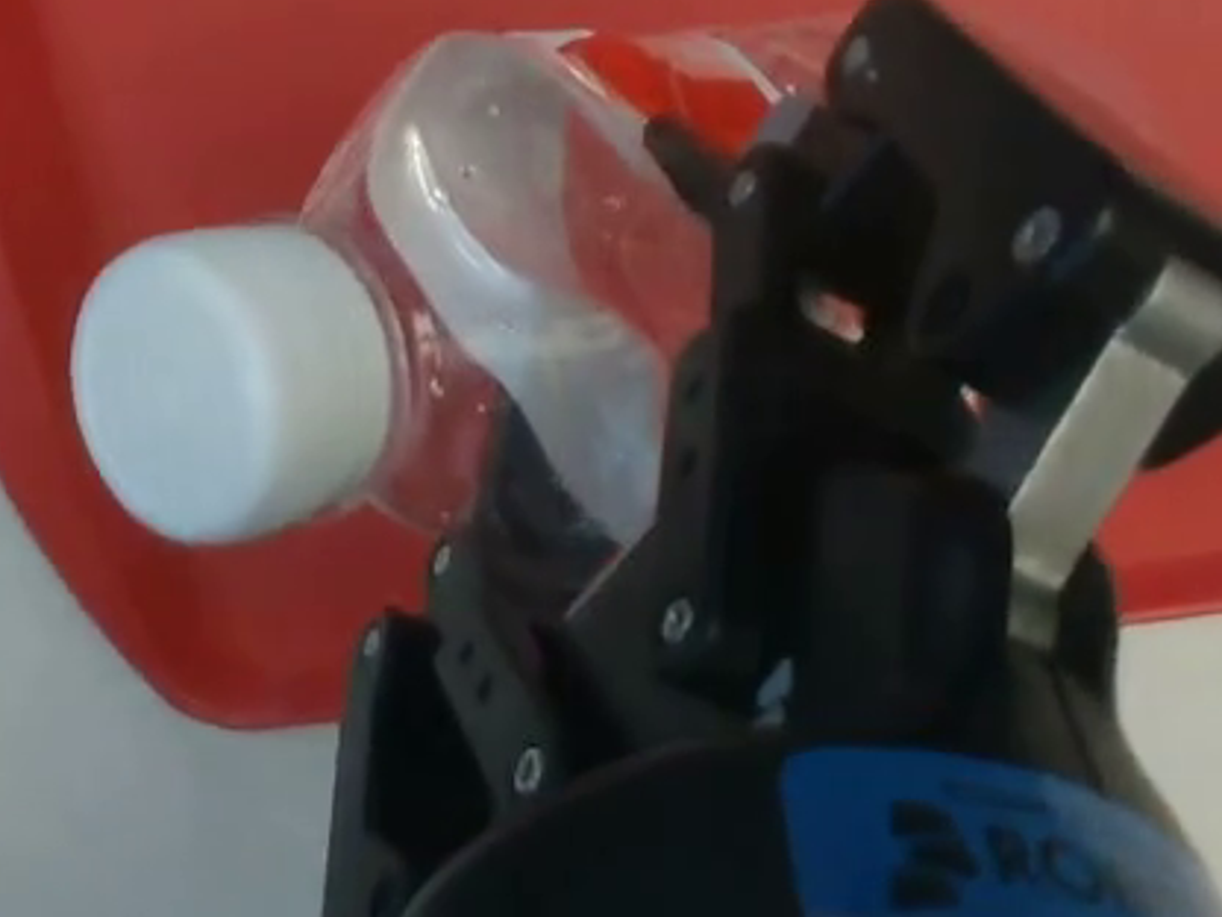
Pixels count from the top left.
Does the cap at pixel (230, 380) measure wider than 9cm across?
nope

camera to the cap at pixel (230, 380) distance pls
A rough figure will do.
9in

